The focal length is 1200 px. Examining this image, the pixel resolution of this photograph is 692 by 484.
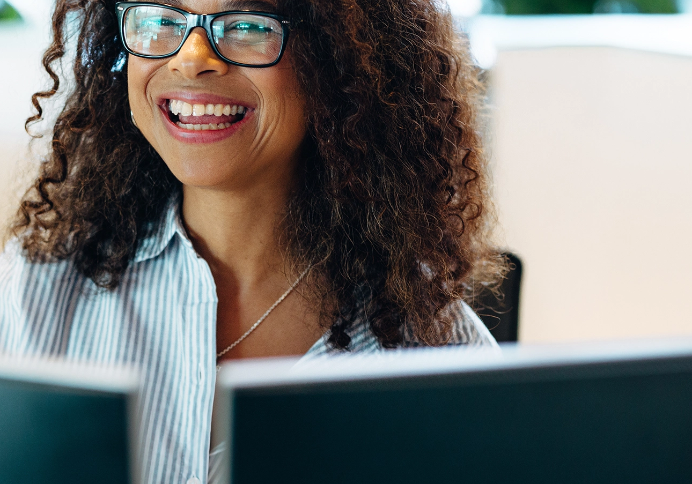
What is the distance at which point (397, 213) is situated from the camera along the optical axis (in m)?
1.37

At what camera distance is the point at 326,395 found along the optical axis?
21.0 inches

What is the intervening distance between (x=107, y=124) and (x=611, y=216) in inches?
50.9

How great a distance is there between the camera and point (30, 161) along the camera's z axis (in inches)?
65.1

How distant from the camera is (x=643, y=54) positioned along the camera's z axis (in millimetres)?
2334

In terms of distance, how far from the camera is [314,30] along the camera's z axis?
4.31 feet

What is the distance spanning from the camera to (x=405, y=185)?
1389 mm

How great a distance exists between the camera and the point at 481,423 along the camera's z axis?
1.82ft

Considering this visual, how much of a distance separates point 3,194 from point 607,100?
4.78ft

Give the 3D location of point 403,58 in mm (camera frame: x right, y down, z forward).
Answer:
(66, -211, 1396)

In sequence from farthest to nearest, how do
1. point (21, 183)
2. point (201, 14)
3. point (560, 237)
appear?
point (560, 237) → point (21, 183) → point (201, 14)

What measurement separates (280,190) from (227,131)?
0.12m

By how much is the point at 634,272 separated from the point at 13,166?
4.80ft

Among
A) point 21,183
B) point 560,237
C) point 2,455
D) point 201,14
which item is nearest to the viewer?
point 2,455

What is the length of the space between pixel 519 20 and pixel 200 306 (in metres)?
2.37

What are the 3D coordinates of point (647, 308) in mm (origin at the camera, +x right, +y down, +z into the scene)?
(578, 129, 2312)

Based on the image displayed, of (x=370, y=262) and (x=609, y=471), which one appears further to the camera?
(x=370, y=262)

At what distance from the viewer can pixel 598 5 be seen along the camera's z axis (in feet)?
14.0

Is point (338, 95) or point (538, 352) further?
point (338, 95)

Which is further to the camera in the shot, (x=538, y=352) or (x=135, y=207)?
(x=135, y=207)

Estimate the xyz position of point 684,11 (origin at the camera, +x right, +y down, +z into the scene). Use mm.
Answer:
(1217, -826, 4408)

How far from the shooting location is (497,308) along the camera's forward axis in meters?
1.62

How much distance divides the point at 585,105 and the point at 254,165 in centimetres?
138
